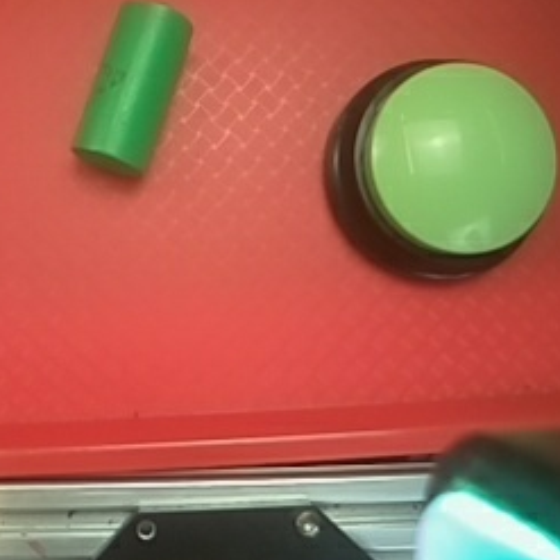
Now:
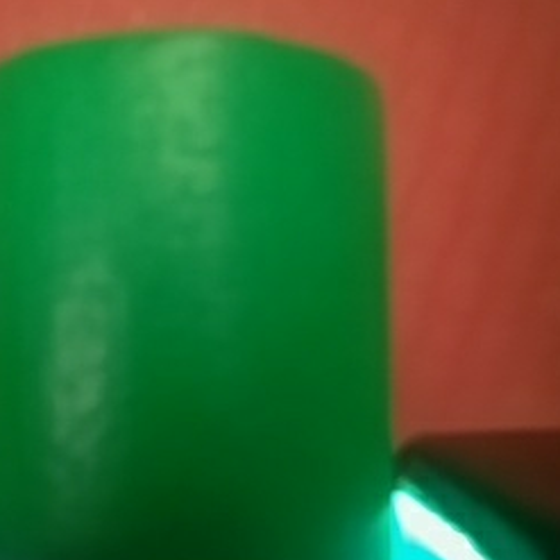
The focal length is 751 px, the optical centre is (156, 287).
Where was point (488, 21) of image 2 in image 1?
[328, 3]
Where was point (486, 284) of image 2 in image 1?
[288, 93]
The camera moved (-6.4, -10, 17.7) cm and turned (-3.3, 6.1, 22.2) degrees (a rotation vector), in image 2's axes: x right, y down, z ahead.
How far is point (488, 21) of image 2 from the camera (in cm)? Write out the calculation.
In image 1: (328, 3)
Lens distortion: too large to triangulate
Estimated depth ≈ 11.3 cm
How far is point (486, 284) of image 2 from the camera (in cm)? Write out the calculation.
In image 1: (288, 93)
Lens distortion: small
Without the rotation = (288, 93) rotated by (3.3, -6.1, -22.2) degrees = (119, 28)
Shift in x = 119 − 486 = -367 px
Pixels from centre = 119 − 156 = -37 px
Depth = (focal length × move right − pixels from centre × move ahead) / shift = (751 × (-6.4) − (-37) × 17.7) / (-367) = (-4806.4 − (-654.9)) / (-367) = -4151.5 / (-367) = 11.3 cm
